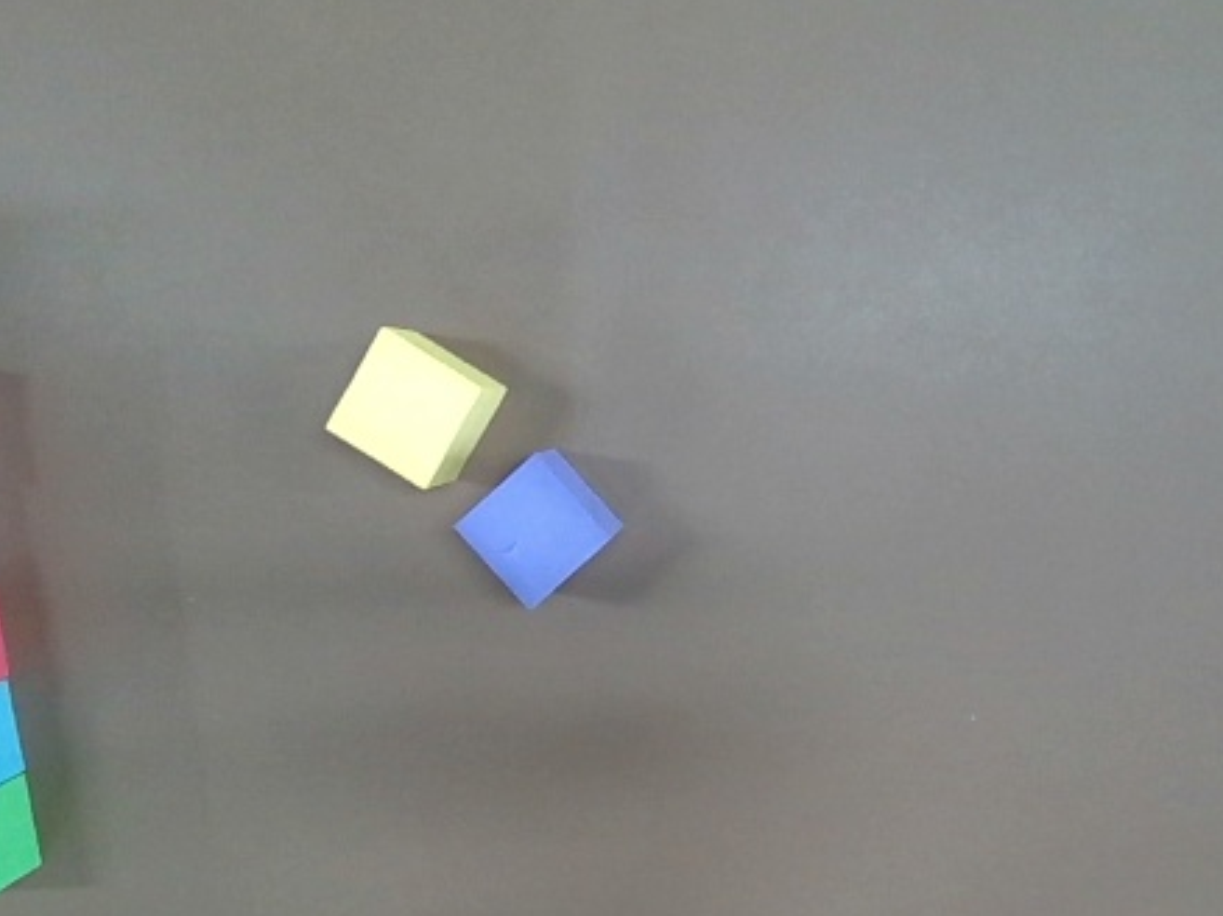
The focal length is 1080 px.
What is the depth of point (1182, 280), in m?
0.605
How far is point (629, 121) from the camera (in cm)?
59.0
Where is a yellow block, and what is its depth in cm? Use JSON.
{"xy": [417, 406], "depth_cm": 55.7}
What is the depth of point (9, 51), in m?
0.583
